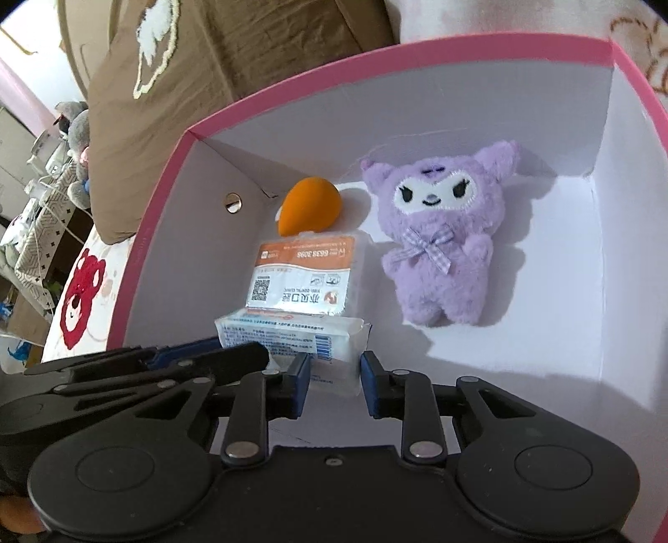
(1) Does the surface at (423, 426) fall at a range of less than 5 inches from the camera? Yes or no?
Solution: yes
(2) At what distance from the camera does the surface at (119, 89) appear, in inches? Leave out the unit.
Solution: 10.7
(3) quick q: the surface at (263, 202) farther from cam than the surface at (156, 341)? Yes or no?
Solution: yes
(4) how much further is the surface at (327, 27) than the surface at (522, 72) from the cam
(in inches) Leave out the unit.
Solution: 1.9
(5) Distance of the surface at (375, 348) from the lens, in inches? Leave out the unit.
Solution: 7.5
